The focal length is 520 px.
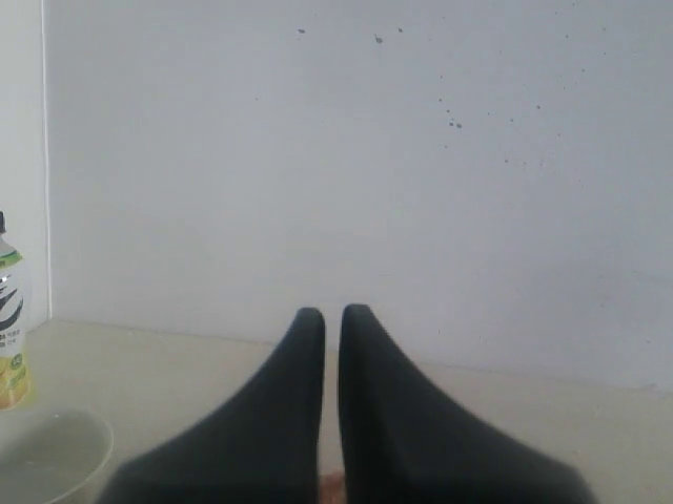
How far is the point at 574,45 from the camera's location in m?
0.623

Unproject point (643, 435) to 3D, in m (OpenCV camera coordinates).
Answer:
(0.354, 0.237, 0.599)

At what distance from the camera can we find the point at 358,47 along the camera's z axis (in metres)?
0.646

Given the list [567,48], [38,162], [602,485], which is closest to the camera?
[602,485]

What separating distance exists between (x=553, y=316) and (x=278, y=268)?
37.9 cm

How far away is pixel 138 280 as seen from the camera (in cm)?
74.1

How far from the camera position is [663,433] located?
0.606m

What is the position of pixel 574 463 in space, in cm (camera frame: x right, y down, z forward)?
(24.6, 24.1, 53.6)

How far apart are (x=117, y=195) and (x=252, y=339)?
27.6cm

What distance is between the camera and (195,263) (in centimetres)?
72.7

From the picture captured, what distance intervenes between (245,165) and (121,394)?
314mm

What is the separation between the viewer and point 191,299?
0.741m

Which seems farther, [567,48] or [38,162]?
[38,162]

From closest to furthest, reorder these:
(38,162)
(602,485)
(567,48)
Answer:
(602,485), (567,48), (38,162)

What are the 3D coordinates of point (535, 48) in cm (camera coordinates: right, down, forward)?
(24.2, -21.6, 62.7)

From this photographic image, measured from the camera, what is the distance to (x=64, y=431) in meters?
0.453

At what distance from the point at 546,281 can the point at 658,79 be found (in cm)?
27.8

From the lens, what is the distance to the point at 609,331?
0.697 metres

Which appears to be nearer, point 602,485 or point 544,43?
point 602,485

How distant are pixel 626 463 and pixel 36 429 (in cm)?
57.0

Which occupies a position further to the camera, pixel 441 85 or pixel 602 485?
pixel 441 85

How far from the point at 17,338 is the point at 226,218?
0.978ft

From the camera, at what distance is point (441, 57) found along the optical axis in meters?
0.639
